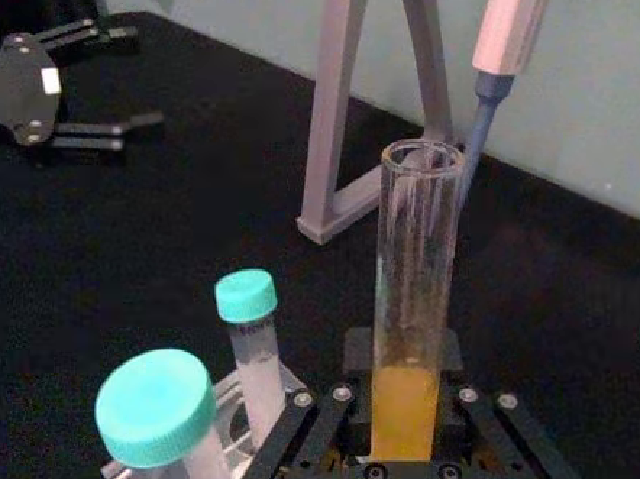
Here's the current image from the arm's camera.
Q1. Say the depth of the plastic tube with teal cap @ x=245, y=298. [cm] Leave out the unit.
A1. 20.3

